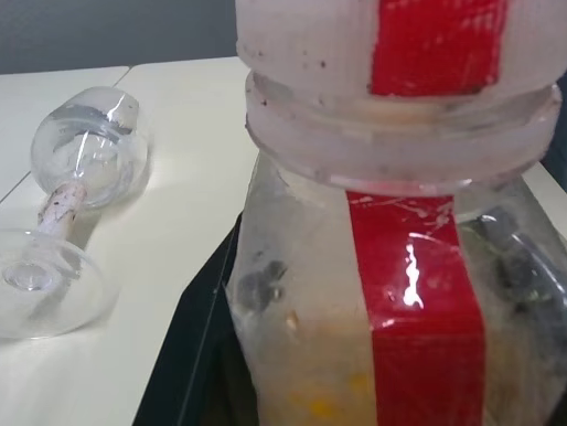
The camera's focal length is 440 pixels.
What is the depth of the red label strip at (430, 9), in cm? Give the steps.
Real size ≈ 1.8 cm
Opposite edges: (380, 9), (506, 9)
Size in pixels = 506 - 380 = 126 px
Distance = focal length * real size / size in pixels = 440 * 1.8 / 126 = 6.3 cm
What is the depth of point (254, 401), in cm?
6.3
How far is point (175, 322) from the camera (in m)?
0.063
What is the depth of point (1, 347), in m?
0.215
